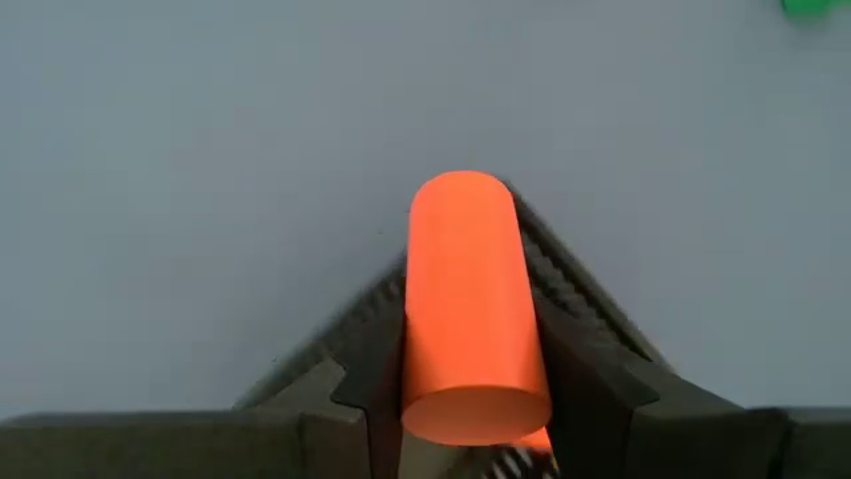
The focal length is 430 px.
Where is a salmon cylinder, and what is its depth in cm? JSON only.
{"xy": [464, 319], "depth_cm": 8.6}
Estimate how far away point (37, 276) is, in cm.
18.4
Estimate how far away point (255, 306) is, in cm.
19.8
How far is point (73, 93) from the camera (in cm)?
19.1
